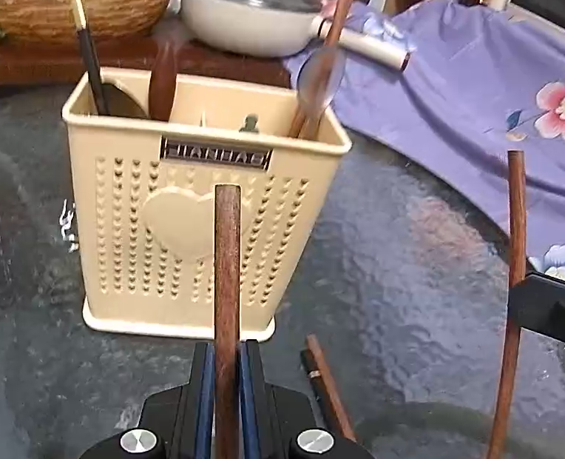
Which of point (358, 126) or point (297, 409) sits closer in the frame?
point (297, 409)

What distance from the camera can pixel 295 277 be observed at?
37.5cm

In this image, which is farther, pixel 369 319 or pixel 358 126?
pixel 358 126

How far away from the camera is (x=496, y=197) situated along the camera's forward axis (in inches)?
30.64

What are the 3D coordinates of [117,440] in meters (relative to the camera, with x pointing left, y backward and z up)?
(0.030, -0.075, -0.040)

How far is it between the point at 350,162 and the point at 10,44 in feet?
2.09

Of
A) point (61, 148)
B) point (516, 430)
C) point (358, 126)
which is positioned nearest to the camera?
point (516, 430)

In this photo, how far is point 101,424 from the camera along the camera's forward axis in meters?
0.23

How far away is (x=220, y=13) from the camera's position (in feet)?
2.43

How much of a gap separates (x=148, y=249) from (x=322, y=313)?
0.16 meters

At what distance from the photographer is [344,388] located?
29.9 centimetres

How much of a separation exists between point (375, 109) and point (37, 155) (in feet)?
2.03

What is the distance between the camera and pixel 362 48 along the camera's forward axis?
809mm

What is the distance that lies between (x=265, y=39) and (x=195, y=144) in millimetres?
653

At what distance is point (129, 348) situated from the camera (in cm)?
28.0

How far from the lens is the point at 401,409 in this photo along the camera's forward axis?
0.29 m

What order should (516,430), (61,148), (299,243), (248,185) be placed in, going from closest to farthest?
1. (248,185)
2. (299,243)
3. (516,430)
4. (61,148)

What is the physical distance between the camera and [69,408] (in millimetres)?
233

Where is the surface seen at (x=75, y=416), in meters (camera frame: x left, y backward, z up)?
(0.119, -0.230, -0.110)

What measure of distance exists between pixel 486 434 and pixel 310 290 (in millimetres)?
183

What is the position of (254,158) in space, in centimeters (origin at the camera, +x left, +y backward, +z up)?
(1.3, -21.7, 3.4)
